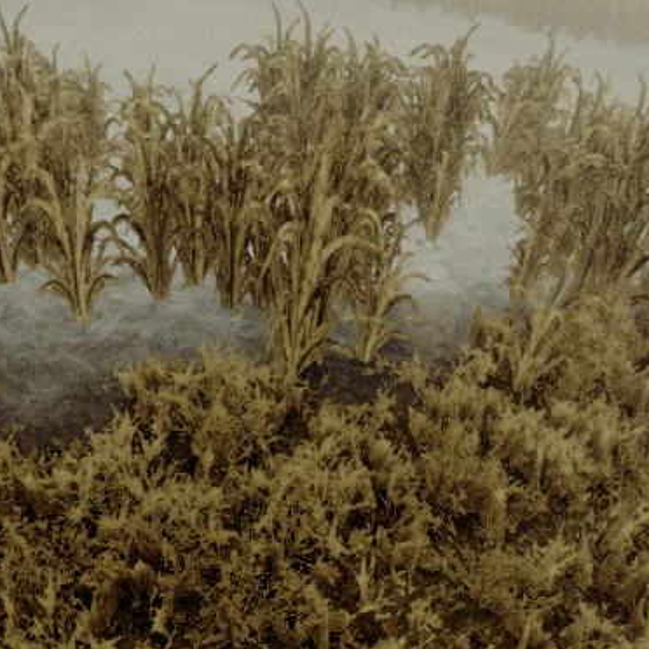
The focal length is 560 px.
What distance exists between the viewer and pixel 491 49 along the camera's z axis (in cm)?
1603

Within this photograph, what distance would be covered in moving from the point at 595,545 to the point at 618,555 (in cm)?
38

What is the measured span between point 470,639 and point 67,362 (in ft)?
10.6

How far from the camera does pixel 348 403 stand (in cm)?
412

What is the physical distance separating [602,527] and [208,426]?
231cm

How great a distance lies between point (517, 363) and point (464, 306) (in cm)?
120

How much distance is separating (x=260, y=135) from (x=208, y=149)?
92 cm

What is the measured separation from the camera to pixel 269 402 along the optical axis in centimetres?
328

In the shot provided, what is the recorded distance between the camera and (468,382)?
14.4ft

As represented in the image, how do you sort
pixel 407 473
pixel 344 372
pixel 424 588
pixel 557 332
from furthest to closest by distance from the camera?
pixel 344 372 > pixel 557 332 > pixel 407 473 > pixel 424 588

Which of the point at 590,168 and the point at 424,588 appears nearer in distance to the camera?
the point at 424,588

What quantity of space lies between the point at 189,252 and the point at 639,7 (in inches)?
767

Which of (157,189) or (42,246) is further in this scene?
(42,246)

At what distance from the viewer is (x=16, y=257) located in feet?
15.1

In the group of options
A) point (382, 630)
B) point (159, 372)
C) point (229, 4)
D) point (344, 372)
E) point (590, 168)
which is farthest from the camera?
point (229, 4)

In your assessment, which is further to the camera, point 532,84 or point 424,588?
point 532,84

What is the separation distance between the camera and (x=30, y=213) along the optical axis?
14.7 feet

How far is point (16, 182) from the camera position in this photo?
14.1 feet

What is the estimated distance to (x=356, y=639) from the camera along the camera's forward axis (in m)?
2.84

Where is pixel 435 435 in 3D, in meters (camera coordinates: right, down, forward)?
(0.70, 0.71, 3.59)

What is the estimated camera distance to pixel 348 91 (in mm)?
5156

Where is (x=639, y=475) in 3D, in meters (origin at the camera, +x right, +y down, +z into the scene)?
(2.06, 0.99, 3.72)

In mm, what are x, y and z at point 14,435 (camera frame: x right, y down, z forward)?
(-1967, 701, 3513)
